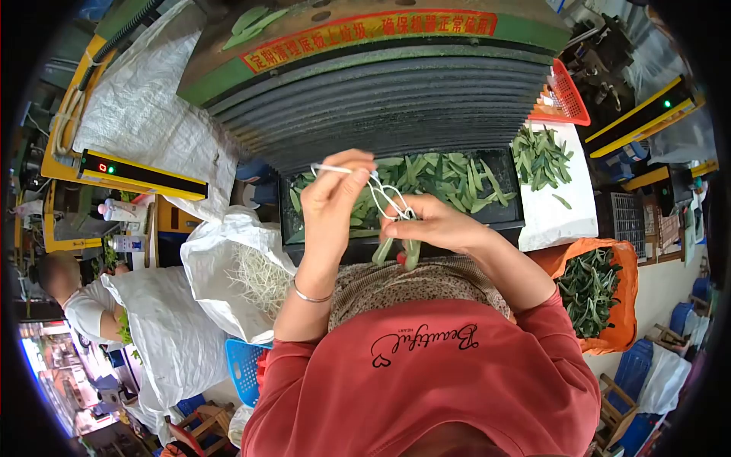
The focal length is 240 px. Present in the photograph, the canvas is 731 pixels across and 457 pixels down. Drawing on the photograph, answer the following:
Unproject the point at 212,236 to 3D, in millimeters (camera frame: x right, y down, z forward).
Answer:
(-365, 16, 466)

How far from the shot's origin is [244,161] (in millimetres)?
563

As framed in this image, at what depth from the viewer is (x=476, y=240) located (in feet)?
0.84

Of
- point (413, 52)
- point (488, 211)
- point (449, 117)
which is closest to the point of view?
point (413, 52)

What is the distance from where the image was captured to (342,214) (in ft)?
0.77

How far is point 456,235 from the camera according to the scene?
0.26 m

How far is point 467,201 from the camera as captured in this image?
1.373ft

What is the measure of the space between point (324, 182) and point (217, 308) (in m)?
0.50

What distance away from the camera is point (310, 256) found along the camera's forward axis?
0.843ft

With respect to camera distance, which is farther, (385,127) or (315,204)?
(385,127)

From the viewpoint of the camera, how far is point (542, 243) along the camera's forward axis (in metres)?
0.42

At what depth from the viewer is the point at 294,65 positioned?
0.21 metres

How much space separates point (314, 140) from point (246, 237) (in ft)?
0.86

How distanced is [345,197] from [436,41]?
20.1 cm

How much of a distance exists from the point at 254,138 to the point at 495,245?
383mm

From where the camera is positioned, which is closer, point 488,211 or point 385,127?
point 385,127

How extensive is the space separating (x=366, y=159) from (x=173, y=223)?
1118mm

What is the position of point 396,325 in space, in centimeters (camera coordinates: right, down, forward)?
(3.4, 11.2, 26.0)

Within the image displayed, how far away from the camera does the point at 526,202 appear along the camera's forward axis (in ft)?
1.41

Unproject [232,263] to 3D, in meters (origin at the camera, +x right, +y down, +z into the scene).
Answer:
(-0.450, 0.112, 0.686)

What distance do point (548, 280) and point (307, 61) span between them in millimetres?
431

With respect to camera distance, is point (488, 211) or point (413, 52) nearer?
point (413, 52)

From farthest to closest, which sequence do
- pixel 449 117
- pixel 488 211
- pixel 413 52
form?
pixel 488 211
pixel 449 117
pixel 413 52
